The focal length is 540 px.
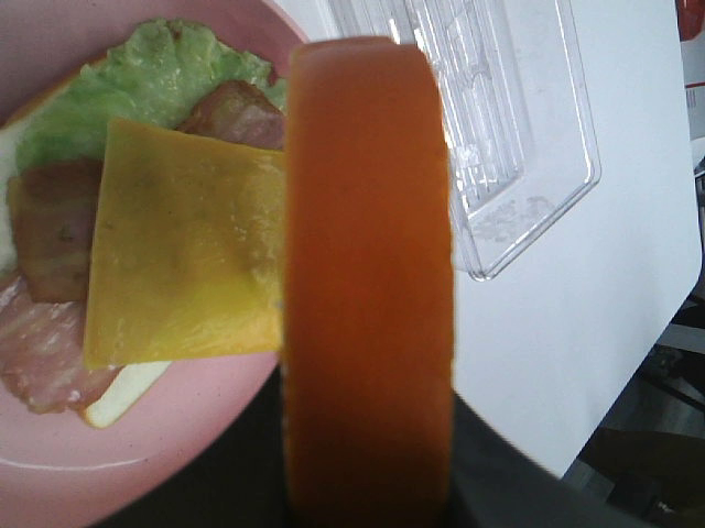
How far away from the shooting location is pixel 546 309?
1.368 feet

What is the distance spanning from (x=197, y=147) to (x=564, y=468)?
41.1 cm

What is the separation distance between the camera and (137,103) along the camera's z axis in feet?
0.613

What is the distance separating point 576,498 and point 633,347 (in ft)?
1.707

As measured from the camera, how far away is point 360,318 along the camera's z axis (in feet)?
0.194

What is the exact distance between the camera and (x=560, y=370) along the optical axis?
1.429ft

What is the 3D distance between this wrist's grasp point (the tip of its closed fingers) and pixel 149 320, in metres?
0.094

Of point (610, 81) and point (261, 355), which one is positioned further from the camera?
point (610, 81)

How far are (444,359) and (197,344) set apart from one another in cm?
15.2

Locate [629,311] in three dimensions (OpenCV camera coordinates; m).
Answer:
(0.258, 0.067, 0.508)

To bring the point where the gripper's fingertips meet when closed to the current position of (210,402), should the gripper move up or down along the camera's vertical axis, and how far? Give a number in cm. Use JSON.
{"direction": "down", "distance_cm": 3.7}

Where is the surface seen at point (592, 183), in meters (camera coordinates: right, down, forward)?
(0.151, -0.036, 0.342)

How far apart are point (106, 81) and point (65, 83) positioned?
0.48 inches

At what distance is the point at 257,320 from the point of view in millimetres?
211

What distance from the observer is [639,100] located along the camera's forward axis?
48.6 cm

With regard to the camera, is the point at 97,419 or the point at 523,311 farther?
the point at 523,311

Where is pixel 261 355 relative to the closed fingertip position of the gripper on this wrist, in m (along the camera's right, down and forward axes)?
(-0.040, 0.020, 0.123)

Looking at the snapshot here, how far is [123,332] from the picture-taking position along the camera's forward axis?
18.0 cm

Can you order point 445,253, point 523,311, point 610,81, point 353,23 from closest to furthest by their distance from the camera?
1. point 445,253
2. point 353,23
3. point 523,311
4. point 610,81

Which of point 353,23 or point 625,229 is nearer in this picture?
point 353,23

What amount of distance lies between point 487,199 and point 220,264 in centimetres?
21.2

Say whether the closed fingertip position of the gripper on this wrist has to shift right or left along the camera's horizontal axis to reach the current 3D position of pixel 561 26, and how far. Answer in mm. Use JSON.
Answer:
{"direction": "right", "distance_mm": 122}

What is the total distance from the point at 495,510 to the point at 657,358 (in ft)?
7.557

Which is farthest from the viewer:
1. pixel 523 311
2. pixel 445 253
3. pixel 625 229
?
pixel 625 229

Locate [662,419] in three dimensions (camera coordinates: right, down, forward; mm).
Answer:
(1277, 737, 2246)

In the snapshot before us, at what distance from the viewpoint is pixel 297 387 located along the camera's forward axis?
6.0 cm

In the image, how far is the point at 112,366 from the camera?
0.183m
